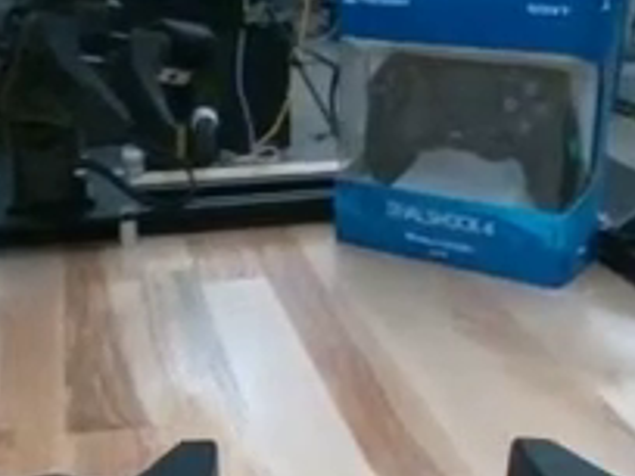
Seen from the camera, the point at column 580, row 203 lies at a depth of 0.651 m.
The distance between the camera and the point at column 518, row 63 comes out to 0.635 m.
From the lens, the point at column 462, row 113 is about 0.670 m away.
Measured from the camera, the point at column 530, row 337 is 0.585 m away.
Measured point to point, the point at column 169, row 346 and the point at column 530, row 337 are 0.208 m apart.
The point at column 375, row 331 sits 0.593 m from the camera.
